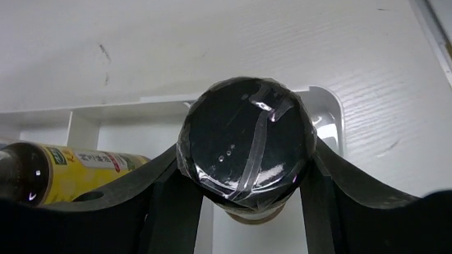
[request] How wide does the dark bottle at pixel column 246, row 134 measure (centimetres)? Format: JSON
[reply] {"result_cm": 4.2}
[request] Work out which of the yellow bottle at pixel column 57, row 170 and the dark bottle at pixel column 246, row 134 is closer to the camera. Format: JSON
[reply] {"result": "dark bottle"}
